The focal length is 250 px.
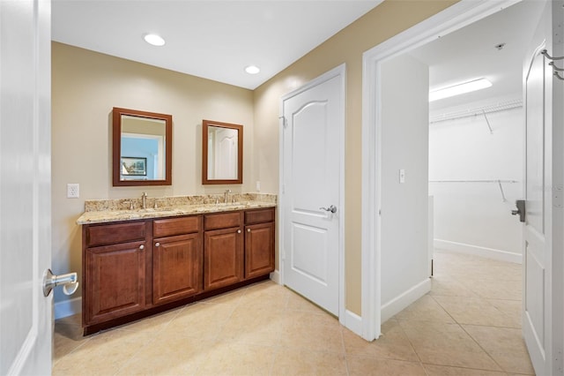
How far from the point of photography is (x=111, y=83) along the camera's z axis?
242cm

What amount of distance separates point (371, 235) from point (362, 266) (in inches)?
10.4

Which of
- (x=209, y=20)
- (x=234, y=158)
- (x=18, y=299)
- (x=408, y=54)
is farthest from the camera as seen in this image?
(x=234, y=158)

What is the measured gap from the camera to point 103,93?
2.38m

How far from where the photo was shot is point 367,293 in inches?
73.4

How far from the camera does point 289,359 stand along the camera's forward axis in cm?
165

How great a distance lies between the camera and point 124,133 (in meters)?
2.47

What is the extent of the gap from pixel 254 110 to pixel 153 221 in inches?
76.1

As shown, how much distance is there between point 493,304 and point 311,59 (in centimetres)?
295

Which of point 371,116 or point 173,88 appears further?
point 173,88

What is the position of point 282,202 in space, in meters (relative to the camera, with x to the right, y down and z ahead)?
(0.01, 0.17, 2.81)

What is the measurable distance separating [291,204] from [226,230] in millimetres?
746

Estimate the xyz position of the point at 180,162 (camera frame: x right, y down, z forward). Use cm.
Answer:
(-116, -29, 280)

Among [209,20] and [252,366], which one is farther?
[209,20]

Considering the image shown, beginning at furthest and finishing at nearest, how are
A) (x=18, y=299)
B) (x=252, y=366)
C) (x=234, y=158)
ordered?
(x=234, y=158), (x=252, y=366), (x=18, y=299)

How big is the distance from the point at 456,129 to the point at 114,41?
4.85 metres

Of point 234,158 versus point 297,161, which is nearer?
point 297,161

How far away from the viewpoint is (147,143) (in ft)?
8.48

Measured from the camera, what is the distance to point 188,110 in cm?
284

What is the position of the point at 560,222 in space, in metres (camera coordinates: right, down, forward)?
(1.21, 0.15, 1.07)

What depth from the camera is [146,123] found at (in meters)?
2.58

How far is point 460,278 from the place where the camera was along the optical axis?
3023 mm

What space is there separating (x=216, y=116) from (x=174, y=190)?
3.36 feet
